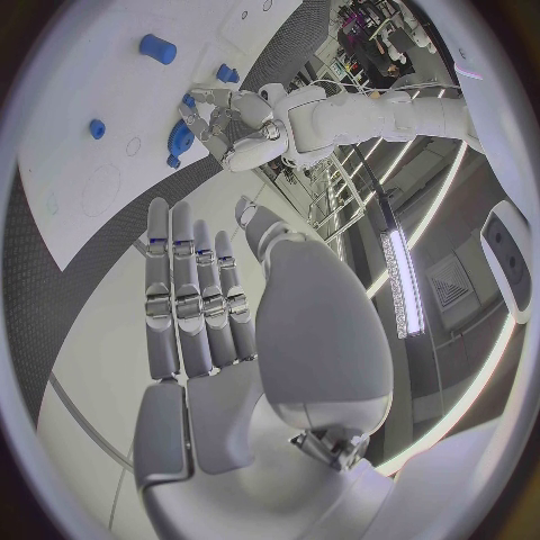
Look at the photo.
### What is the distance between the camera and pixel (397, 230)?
Around 19.5 inches

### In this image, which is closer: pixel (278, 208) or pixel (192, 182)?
Pixel (192, 182)

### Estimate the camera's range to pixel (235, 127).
Around 15.5 inches

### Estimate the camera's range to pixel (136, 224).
Around 9.7 inches

